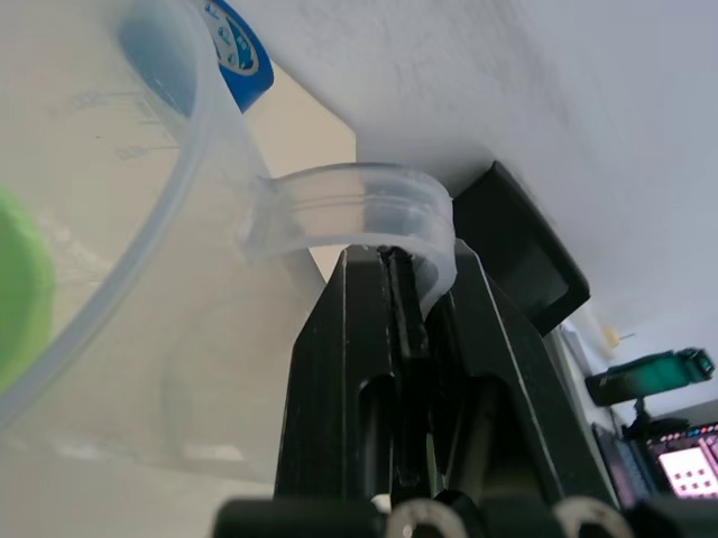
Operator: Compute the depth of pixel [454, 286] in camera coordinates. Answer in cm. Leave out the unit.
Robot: 6.7
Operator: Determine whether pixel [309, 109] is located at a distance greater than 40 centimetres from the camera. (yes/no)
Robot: yes
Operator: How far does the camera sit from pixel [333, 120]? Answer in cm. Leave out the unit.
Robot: 67.5
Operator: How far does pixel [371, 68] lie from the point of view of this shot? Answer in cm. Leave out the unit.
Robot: 62.5
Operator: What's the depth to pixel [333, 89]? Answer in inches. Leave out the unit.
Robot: 25.3
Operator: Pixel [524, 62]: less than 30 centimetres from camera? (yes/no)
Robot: no
